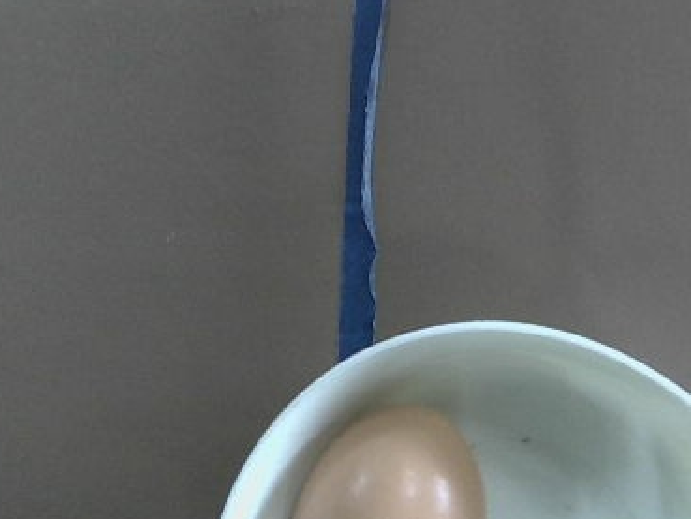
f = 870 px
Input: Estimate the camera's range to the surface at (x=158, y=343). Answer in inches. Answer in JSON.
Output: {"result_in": 9.8}
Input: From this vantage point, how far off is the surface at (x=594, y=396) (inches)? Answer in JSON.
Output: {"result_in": 7.6}
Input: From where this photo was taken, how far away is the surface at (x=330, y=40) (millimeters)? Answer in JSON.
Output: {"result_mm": 238}
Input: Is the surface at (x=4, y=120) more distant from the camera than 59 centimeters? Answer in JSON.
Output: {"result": false}
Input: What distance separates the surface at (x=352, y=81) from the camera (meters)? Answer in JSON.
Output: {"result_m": 0.236}
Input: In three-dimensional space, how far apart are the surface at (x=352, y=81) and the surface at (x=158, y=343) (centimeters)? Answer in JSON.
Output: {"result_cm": 9.1}
